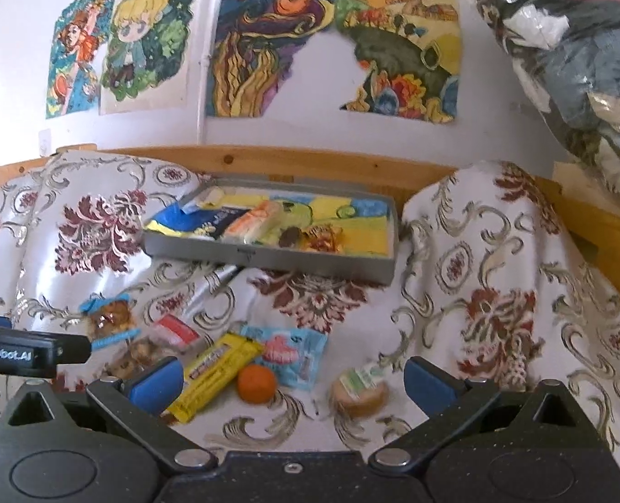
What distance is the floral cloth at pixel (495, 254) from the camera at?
33.7 centimetres
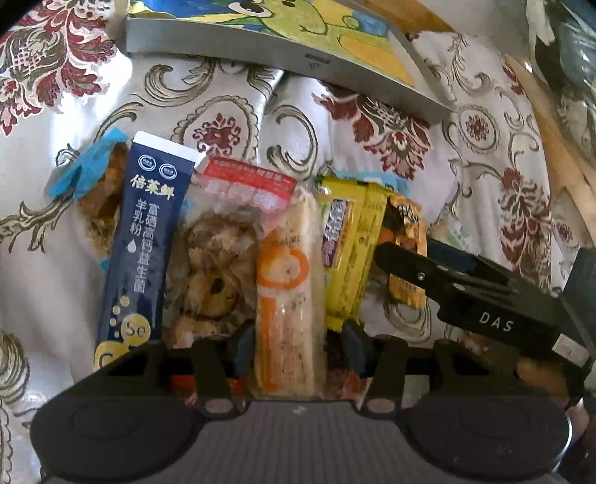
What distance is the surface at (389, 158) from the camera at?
24.2 centimetres
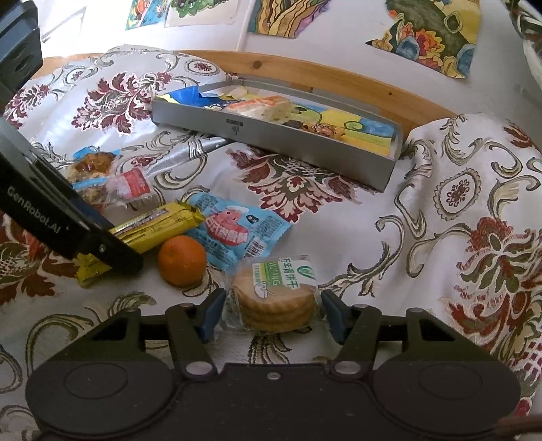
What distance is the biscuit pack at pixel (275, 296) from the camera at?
11.8 centimetres
